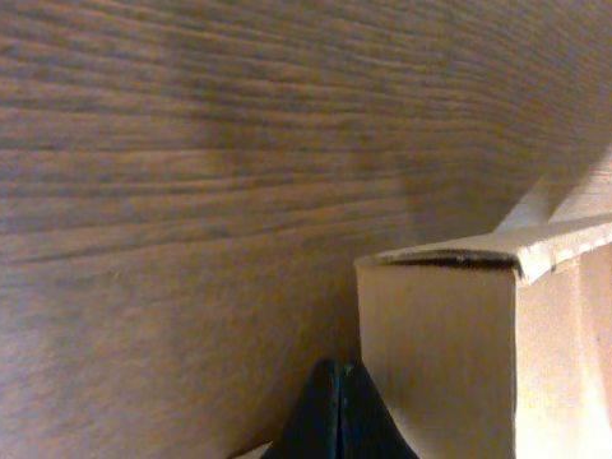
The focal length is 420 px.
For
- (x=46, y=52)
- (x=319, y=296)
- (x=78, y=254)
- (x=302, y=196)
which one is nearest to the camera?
(x=46, y=52)

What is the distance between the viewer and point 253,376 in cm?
15.6

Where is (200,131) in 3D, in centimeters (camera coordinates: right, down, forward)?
(-2.4, -2.2, 9.8)

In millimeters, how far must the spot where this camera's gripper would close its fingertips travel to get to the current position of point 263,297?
49

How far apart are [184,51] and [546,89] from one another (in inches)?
6.26

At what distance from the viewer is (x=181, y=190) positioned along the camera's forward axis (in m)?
0.103

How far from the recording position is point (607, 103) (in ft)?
0.716

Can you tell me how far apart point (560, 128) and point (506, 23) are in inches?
3.47

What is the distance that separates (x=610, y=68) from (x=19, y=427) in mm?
279

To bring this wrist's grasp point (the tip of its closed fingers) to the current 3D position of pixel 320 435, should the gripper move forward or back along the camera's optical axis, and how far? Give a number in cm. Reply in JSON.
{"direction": "back", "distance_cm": 3.4}

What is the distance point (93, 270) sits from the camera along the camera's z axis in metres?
0.101

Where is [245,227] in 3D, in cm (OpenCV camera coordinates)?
(-1.7, -0.1, 11.9)

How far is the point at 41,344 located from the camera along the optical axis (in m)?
0.103

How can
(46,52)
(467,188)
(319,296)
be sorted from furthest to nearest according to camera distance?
(467,188) > (319,296) > (46,52)

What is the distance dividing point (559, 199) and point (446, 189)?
127mm

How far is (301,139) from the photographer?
0.115 metres

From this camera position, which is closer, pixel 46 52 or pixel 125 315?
pixel 46 52

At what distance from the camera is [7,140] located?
79 millimetres

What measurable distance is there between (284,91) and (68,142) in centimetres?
4.9

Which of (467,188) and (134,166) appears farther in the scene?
(467,188)

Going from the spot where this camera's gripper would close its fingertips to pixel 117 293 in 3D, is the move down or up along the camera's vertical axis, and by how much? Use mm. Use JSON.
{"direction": "up", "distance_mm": 18}

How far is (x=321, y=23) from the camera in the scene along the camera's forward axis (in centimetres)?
10.1

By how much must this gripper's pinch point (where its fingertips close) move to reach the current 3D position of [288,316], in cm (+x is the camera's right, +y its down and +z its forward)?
(-1.4, -0.3, 5.5)

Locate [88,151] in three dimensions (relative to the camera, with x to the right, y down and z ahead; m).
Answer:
(-0.043, -0.016, 0.087)

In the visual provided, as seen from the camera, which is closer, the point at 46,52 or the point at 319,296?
the point at 46,52

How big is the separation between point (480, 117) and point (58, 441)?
0.174 m

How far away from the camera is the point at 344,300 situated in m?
0.165
